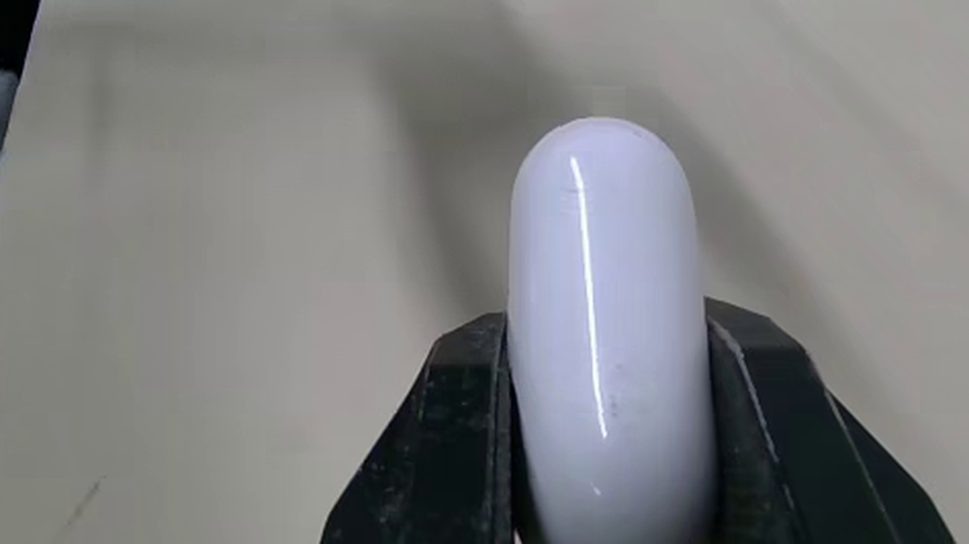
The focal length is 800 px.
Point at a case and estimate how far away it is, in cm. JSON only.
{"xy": [606, 332], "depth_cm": 7.6}
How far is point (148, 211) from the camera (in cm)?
25.1
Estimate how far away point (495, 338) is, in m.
0.083
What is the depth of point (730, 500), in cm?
7.2
